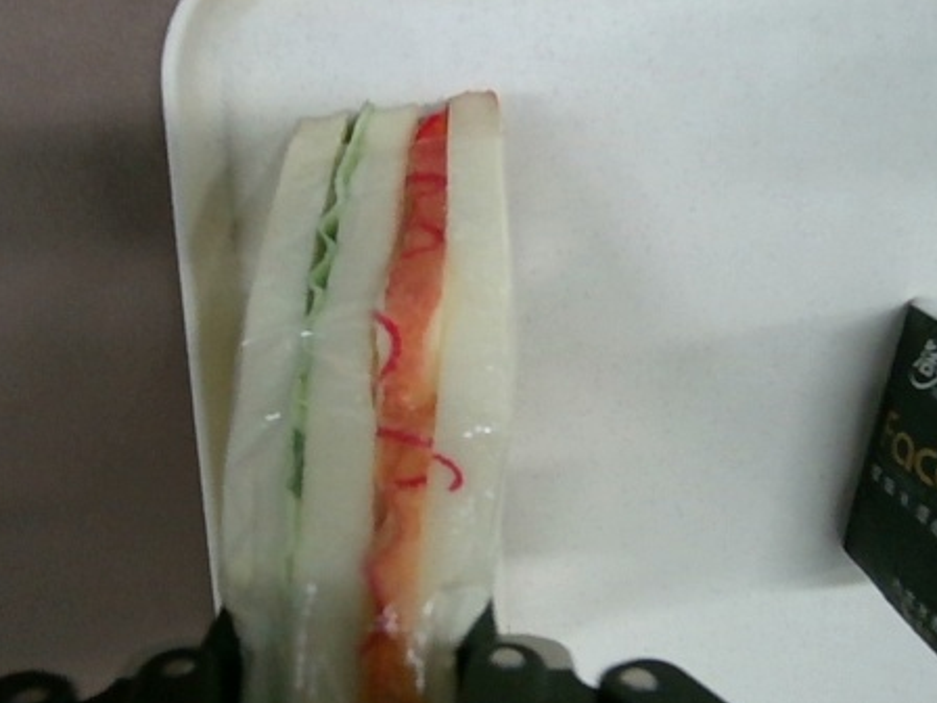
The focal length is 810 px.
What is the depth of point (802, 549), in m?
0.23
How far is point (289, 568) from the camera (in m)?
0.12
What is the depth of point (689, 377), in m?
0.21
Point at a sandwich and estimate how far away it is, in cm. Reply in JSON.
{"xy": [367, 455], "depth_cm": 12.2}
